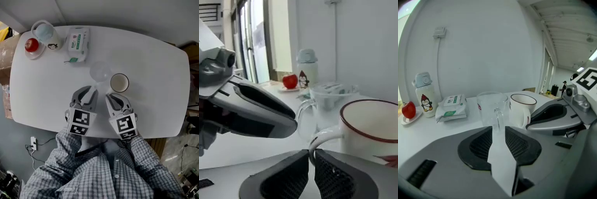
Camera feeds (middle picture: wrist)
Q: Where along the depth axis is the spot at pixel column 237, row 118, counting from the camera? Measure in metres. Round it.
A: About 0.11 metres
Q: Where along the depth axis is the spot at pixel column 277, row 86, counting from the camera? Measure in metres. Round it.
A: About 0.67 metres
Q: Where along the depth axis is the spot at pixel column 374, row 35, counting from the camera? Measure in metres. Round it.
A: About 0.37 metres
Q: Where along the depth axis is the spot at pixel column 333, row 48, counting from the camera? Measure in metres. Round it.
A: About 0.54 metres
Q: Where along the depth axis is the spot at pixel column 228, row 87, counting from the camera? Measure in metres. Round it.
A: About 0.12 metres
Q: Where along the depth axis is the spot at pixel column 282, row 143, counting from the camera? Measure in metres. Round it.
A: About 0.23 metres
